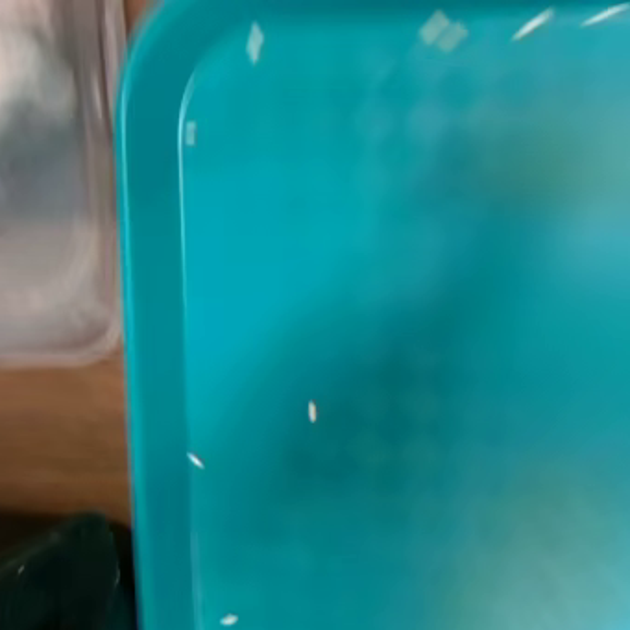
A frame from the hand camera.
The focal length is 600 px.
**quick check: the teal tray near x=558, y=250 left or right of the tool tip**
right

**From the gripper's perspective, how far above or below its aim is the teal tray (m)?**
up: 0.014

**Given the gripper's current pointing direction, how far ahead of the fingertips is the teal tray (m)?**
0.109

